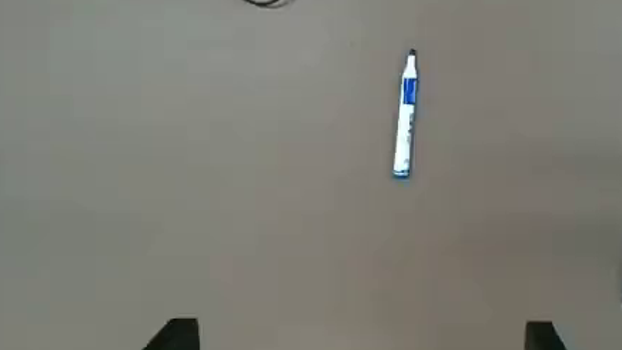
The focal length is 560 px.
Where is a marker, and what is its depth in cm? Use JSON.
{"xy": [410, 77], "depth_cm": 58.6}
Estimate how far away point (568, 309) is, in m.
0.61
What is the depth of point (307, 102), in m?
0.60
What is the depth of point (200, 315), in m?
0.63
